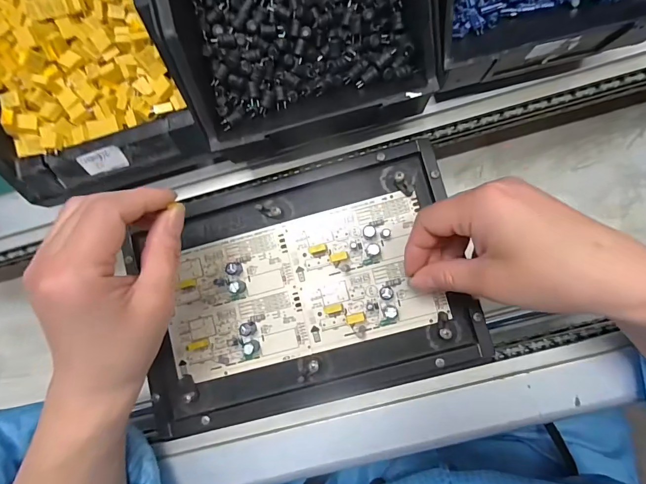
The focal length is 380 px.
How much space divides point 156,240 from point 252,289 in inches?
4.04

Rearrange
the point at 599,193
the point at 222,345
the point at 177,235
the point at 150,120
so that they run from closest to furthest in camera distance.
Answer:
the point at 177,235 < the point at 150,120 < the point at 222,345 < the point at 599,193

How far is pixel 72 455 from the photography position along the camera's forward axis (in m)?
0.209

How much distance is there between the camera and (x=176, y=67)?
212 millimetres

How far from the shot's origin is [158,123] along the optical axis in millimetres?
262

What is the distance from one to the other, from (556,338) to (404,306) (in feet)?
0.375

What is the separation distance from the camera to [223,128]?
9.76 inches

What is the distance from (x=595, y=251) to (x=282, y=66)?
0.219 m

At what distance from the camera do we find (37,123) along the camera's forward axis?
0.268 metres

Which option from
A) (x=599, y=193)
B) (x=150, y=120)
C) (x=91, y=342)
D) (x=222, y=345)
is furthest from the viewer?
(x=599, y=193)

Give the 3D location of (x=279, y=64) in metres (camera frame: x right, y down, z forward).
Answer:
(-0.030, -0.123, 0.261)

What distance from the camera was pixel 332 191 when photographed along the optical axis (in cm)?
30.5

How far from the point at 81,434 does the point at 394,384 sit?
7.97 inches

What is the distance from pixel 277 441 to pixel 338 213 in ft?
0.575

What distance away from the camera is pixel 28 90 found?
0.891 ft

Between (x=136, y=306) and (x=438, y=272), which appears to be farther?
(x=438, y=272)

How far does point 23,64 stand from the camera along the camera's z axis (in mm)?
260

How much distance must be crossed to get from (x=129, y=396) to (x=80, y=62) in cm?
23.8

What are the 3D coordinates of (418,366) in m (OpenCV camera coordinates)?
(0.072, 0.093, 0.283)

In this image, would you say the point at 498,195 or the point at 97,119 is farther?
the point at 97,119

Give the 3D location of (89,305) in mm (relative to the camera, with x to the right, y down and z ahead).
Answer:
(-113, 31, 181)

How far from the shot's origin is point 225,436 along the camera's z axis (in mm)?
284
